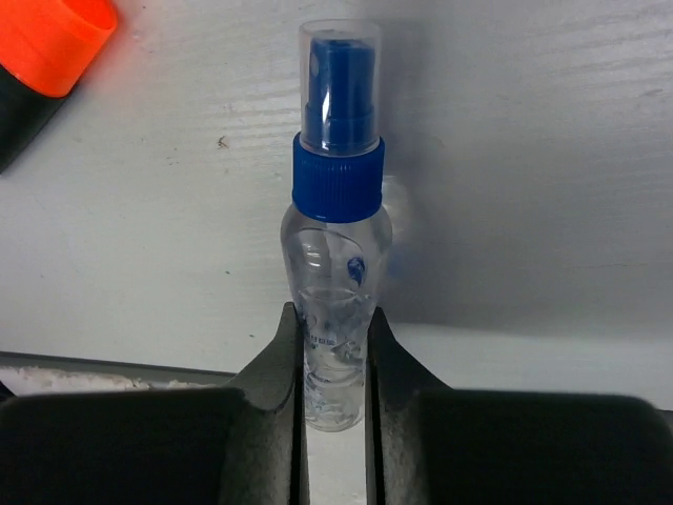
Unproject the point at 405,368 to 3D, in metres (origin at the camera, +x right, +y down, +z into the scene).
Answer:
(0.013, 0.024, 0.091)

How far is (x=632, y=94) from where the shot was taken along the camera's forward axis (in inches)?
3.52

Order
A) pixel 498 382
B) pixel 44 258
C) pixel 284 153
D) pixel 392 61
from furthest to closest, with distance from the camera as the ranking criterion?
pixel 44 258
pixel 498 382
pixel 284 153
pixel 392 61

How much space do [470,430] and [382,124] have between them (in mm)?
90

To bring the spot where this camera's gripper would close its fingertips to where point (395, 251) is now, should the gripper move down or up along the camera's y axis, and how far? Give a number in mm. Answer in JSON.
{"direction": "up", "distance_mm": 20}

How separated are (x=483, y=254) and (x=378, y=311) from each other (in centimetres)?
3.9

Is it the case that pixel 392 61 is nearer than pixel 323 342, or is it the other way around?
pixel 392 61

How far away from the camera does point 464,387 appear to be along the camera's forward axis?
0.163 meters

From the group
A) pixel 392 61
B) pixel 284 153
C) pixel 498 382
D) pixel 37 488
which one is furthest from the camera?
pixel 498 382

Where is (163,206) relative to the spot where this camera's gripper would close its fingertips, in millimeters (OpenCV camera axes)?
(-65, -37, 1)

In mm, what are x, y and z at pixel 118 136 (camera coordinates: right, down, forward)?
(-76, -41, 137)

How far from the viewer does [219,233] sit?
0.494ft

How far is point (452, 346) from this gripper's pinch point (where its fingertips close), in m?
0.043

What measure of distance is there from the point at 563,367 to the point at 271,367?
0.106 meters

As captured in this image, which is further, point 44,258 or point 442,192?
point 44,258

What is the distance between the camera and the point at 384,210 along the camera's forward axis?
115 millimetres

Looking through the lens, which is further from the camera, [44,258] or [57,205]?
[44,258]

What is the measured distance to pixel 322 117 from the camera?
9.2 cm

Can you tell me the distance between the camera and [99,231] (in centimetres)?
17.0

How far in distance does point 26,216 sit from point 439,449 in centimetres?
20.4

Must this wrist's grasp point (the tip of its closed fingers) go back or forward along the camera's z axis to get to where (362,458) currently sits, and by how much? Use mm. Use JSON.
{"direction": "forward", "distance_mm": 60}

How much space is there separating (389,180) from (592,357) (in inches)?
3.55

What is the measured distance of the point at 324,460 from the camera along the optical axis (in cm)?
22.2

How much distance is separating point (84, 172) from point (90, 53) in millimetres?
54

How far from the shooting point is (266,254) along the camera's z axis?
150 millimetres

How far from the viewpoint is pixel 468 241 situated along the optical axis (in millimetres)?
123

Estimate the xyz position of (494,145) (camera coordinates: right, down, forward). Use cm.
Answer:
(3.8, -2.9, 10.4)
